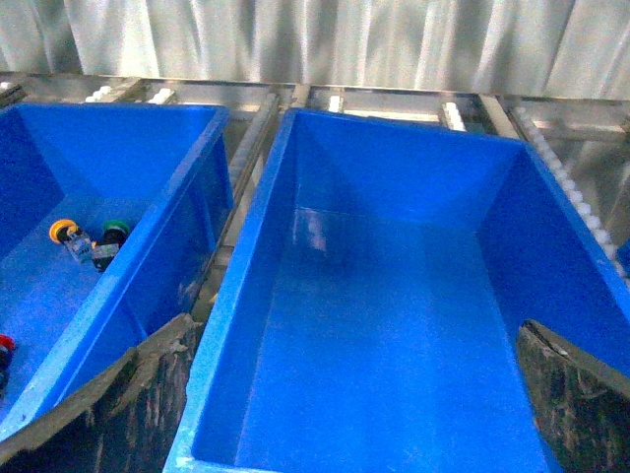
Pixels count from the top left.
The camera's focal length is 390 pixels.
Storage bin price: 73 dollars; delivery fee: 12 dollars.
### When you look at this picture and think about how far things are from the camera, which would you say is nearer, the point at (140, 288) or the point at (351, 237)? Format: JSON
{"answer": "point at (140, 288)"}

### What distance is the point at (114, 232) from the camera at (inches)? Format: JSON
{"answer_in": 22.9}

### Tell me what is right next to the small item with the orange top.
A dark item with a green top

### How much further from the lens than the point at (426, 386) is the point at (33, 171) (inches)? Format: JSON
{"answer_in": 7.1}

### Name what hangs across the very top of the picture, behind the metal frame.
It looks like a pale, pleated curtain.

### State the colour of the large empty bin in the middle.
Bright blue

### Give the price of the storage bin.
The storage bin costs 73 dollars.

